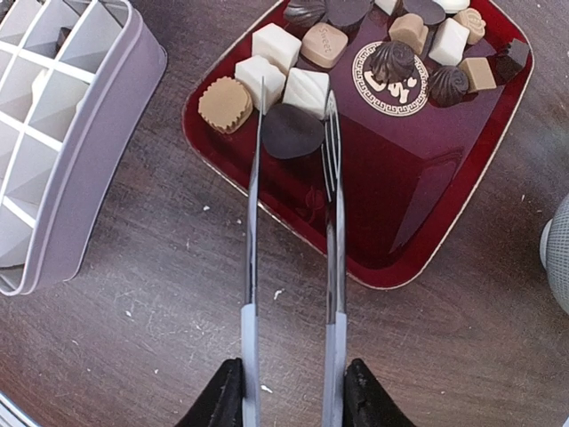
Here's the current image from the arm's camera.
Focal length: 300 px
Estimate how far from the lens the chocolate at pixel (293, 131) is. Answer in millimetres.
155 mm
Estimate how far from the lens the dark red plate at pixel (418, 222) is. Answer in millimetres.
180 mm
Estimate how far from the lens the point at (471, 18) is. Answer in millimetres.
163 mm
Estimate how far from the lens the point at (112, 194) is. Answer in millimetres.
174 mm
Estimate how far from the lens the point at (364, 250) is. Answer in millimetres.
178 mm
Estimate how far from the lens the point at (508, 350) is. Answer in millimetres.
184 mm
